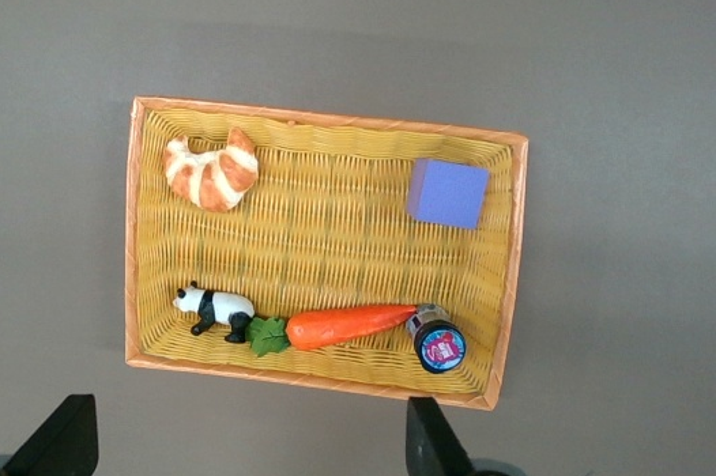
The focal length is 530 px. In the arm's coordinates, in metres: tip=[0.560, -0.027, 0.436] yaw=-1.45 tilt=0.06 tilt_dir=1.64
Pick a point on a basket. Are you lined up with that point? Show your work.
Basket: pixel (321, 235)
Spot straight below the gripper: (301, 251)
Gap right in the picture ≈ 0.023 m
Gap up in the picture ≈ 0.017 m
Picture right, in the arm's axes = (cos(yaw), sin(yaw)) = (cos(-1.45), sin(-1.45)) = (0.121, -0.993)
Picture up, in the arm's axes = (-sin(yaw), cos(yaw)) = (0.993, 0.121)
Move = gap right × picture right + gap up × picture up = 0.023 × (0.121, -0.993) + 0.017 × (0.993, 0.121) = (0.020, -0.021) m
New position = tip + move = (0.560, -0.027) + (0.020, -0.021) = (0.580, -0.048) m
Distance to move = √(0.020² + (-0.021)²) = 0.029 m
Lined up (within 0.02 m)? 0.029 ≥ 0.02, so no
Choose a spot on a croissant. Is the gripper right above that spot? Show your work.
Croissant: pixel (215, 178)
Spot straight below the gripper: (301, 251)
Gap right in the picture ≈ -0.085 m
Gap up in the picture ≈ 0.083 m
Picture right, in the arm's axes = (cos(yaw), sin(yaw)) = (cos(-1.45), sin(-1.45)) = (0.121, -0.993)
Picture up, in the arm's axes = (-sin(yaw), cos(yaw)) = (0.993, 0.121)
Move = gap right × picture right + gap up × picture up = -0.085 × (0.121, -0.993) + 0.083 × (0.993, 0.121) = (0.072, 0.094) m
New position = tip + move = (0.560, -0.027) + (0.072, 0.094) = (0.632, 0.067) m
Distance to move = √(0.072² + 0.094²) = 0.118 m
Lined up (within 0.02 m)? 0.118 ≥ 0.02, so no
